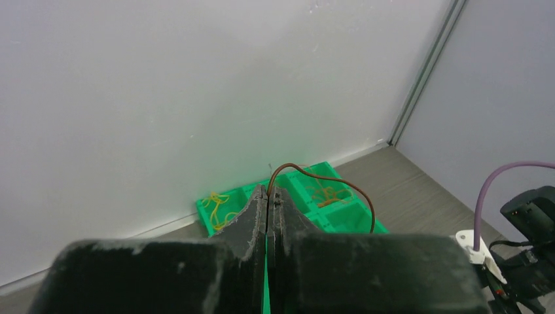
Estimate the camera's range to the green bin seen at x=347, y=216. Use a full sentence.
The camera's distance to the green bin seen at x=347, y=216 comes out to 28.3 inches.

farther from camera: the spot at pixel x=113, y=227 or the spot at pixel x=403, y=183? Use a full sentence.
Looking at the spot at pixel x=113, y=227 and the spot at pixel x=403, y=183, the one further back is the spot at pixel x=403, y=183.

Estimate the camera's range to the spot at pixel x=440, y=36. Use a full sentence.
The image puts the spot at pixel x=440, y=36 at a depth of 30.8 inches.

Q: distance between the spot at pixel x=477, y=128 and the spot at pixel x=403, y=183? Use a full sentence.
A string stretched from the spot at pixel x=477, y=128 to the spot at pixel x=403, y=183 would measure 9.8 inches.

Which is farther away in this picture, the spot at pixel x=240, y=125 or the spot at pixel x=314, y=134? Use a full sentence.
When the spot at pixel x=240, y=125 and the spot at pixel x=314, y=134 are compared by camera distance, the farther is the spot at pixel x=314, y=134.

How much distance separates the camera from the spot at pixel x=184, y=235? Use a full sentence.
The image puts the spot at pixel x=184, y=235 at a depth of 26.8 inches.

